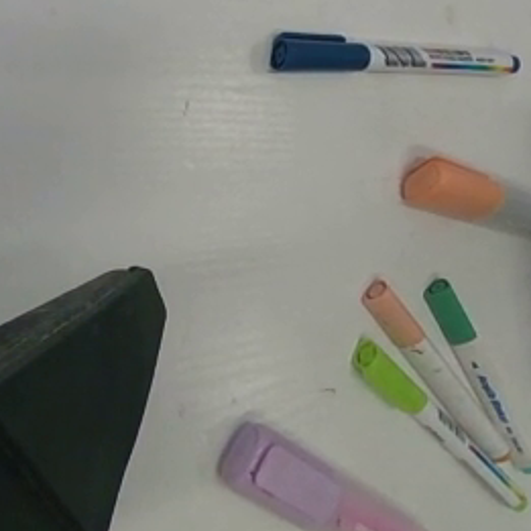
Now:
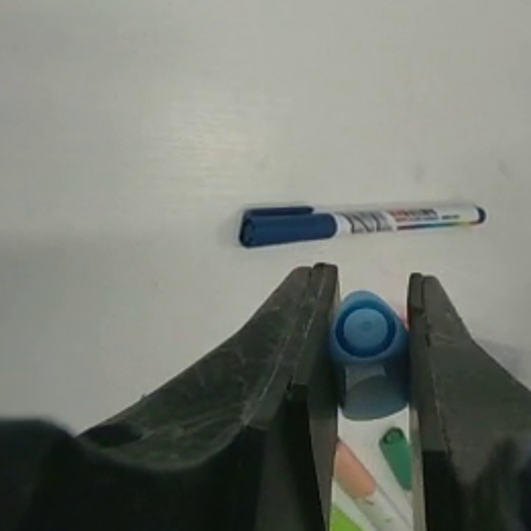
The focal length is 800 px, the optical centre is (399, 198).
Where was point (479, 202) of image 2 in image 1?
[512, 51]
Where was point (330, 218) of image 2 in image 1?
[364, 48]
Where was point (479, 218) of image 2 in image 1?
[513, 66]
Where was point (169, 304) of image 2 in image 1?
[204, 125]
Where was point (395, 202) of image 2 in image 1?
[428, 42]
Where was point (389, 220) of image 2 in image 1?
[424, 56]
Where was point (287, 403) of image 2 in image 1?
on the gripper
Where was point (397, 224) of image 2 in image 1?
[432, 61]
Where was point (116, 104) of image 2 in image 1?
out of view
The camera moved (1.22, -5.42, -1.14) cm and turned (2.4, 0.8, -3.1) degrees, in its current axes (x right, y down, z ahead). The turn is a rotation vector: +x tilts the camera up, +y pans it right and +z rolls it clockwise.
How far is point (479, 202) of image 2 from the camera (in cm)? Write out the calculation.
Match in image 1: (512, 51)
Lens distortion: small
With the camera's turn undone = (512, 51) rotated by (-2.4, -0.8, 3.1) degrees = (507, 92)
Shift in y = 92 − 202 = -110 px
Pixels from centre = 92 − 198 = -106 px
Depth = (focal length × move down − pixels from centre × move ahead) / shift = (800 × (-5.42) − (-106) × (-1.14)) / (-110) = (-4336 − 120.84) / (-110) = -4456.84 / (-110) = 40.5 cm
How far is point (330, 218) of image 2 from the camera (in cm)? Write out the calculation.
Match in image 1: (364, 48)
Lens distortion: small
With the camera's turn undone = (364, 48) rotated by (-2.4, -0.8, 3.1) degrees = (360, 80)
Shift in y = 80 − 218 = -138 px
Pixels from centre = 80 − 198 = -118 px
Depth = (focal length × move down − pixels from centre × move ahead) / shift = (800 × (-5.42) − (-118) × (-1.14)) / (-138) = (-4336 − 134.52) / (-138) = -4470.52 / (-138) = 32.4 cm
